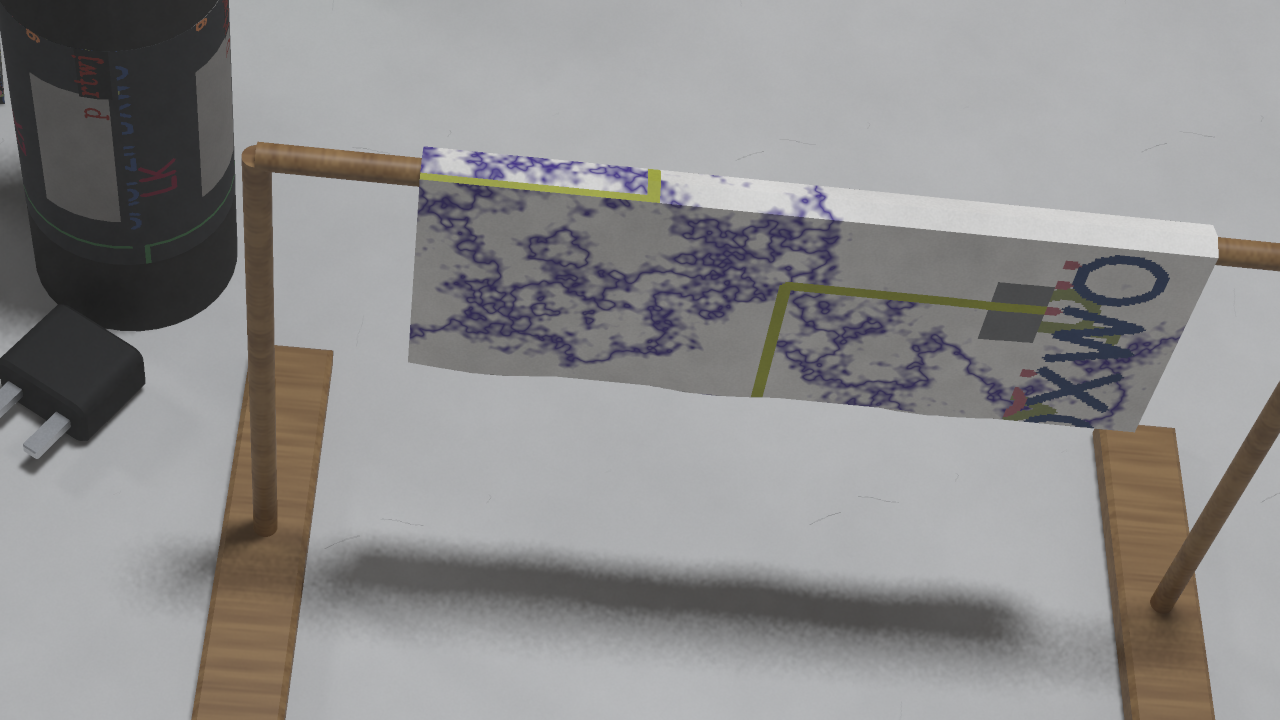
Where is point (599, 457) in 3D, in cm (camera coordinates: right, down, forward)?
(-1.5, 3.6, 83.9)

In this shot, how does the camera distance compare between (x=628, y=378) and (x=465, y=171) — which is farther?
(x=628, y=378)

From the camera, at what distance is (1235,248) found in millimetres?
653

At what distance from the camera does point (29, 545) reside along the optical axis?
789 mm

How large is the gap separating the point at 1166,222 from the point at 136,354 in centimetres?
37.2

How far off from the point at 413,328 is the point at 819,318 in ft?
0.400

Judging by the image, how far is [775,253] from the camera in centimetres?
65.2

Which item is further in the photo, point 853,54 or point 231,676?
point 853,54

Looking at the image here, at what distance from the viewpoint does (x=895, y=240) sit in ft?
2.122

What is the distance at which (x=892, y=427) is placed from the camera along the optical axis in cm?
86.4

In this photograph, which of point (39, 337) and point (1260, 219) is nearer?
point (39, 337)

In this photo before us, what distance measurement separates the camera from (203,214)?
0.815 metres

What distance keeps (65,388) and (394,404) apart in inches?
4.69

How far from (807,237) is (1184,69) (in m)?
0.411

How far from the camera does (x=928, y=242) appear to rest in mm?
647

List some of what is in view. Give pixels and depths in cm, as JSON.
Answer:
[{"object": "plug", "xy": [69, 377], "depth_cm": 80.5}]

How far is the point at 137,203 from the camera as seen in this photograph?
79.0cm

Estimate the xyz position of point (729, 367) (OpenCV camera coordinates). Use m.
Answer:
(0.027, 0.002, 0.692)
